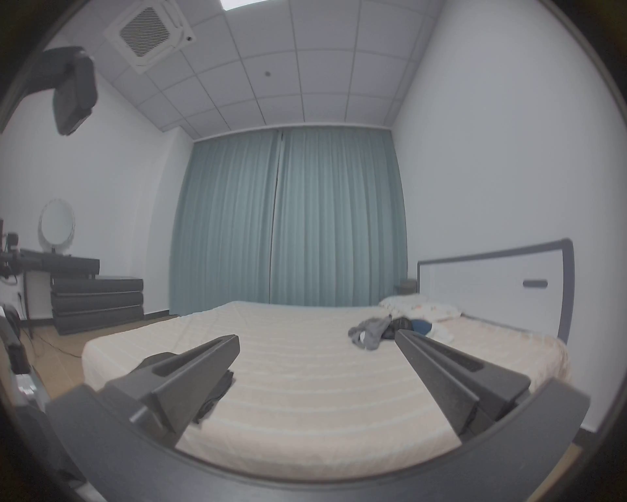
[INFO] camera proximity the point at (x=414, y=134) vs the point at (x=181, y=288): point at (x=414, y=134)
[INFO] camera proximity the point at (x=414, y=264) vs the point at (x=213, y=324): point at (x=213, y=324)
[INFO] camera proximity the point at (x=355, y=315) vs the point at (x=335, y=224): point at (x=355, y=315)
[INFO] the point at (x=220, y=166) distance to camera (centimetres): 223
